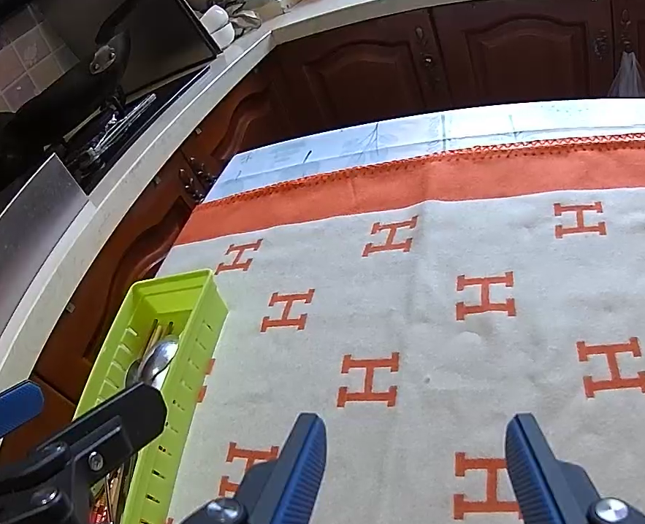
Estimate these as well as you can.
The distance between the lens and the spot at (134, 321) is 44.8cm.
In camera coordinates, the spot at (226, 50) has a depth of 92.6cm.
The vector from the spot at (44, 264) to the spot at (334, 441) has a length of 44.1cm.
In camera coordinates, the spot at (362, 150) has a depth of 55.6cm.
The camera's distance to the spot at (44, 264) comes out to 49.8cm.
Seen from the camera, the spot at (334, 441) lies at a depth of 29.3cm.
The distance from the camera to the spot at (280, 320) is 39.7cm.
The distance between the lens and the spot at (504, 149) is 44.5cm.
